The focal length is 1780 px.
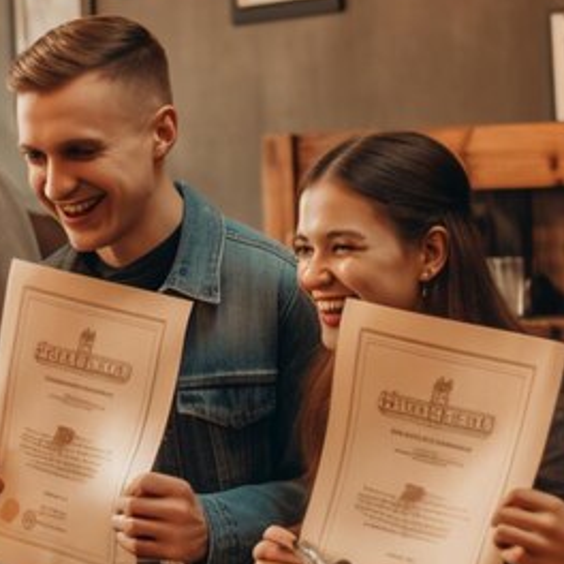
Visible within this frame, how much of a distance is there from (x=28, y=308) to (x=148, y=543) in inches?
12.7

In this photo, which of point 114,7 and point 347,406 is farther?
point 114,7

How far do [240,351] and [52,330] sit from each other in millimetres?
302

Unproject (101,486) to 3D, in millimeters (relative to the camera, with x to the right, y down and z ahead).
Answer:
(-204, 230, 1995)

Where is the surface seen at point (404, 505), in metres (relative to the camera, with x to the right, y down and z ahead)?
(0.13, 0.23, 1.82)

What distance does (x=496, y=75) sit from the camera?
14.8 ft

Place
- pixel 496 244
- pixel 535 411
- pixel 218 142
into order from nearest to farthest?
1. pixel 535 411
2. pixel 496 244
3. pixel 218 142

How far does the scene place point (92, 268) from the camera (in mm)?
2370

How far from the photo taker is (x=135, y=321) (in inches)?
78.0

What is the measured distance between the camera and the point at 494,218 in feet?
14.1

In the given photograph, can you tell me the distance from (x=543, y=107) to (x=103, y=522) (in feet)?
8.77

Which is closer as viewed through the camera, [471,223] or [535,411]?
[535,411]

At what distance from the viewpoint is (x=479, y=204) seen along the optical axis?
170 inches

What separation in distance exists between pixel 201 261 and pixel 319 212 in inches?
10.0

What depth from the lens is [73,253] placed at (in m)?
2.37

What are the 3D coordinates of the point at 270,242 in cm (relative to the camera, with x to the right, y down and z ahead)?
(-2, -5, 240)

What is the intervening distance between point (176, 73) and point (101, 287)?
3297mm

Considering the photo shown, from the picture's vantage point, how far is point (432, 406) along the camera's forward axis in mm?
1811

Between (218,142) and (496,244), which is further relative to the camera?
(218,142)

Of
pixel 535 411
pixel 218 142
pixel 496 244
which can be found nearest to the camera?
pixel 535 411

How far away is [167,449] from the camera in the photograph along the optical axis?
7.39 ft

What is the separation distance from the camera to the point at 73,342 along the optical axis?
6.67ft

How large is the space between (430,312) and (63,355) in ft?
1.44
